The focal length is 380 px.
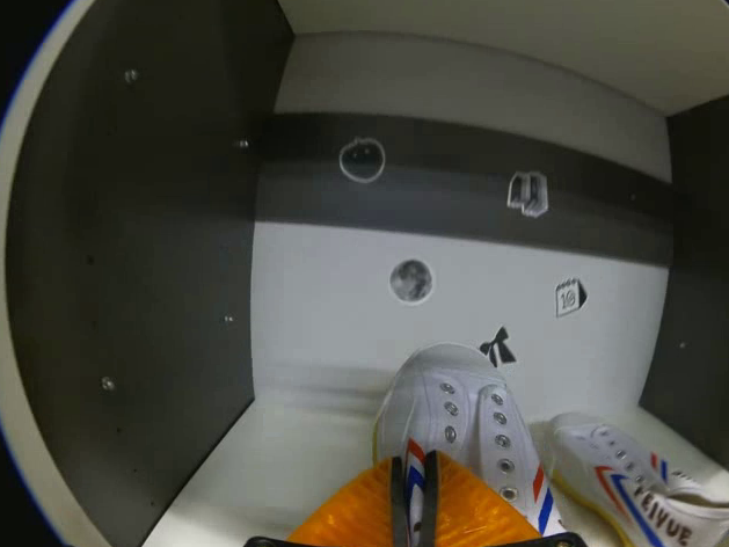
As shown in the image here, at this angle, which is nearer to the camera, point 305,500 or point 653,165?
point 305,500

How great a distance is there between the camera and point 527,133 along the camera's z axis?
0.929ft

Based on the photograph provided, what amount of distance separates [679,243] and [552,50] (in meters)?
0.27

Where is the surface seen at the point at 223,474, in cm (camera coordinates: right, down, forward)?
(-10.7, 16.0, 21.4)

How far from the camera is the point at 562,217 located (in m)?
0.29

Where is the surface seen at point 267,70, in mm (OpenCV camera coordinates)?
(-89, -195, 262)

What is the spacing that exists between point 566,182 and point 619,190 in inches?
2.53

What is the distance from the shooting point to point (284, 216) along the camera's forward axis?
293 millimetres

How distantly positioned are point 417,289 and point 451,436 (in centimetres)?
16.6

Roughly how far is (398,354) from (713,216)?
351 millimetres

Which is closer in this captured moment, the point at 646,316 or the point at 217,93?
the point at 217,93

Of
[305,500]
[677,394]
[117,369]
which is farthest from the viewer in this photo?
[677,394]

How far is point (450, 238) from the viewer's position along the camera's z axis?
29.4cm

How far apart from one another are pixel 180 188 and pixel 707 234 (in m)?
0.45

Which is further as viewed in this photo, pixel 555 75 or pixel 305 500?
pixel 555 75

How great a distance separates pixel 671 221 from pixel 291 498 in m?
0.46

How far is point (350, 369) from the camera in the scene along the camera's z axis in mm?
307

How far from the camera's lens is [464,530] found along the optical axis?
7.9cm

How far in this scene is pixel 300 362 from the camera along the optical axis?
0.31m

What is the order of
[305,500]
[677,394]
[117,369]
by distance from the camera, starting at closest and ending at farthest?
[117,369]
[305,500]
[677,394]

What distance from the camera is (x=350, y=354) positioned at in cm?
30.6

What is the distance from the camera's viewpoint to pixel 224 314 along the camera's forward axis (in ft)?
0.89

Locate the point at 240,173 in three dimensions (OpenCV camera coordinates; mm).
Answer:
(-99, -88, 268)
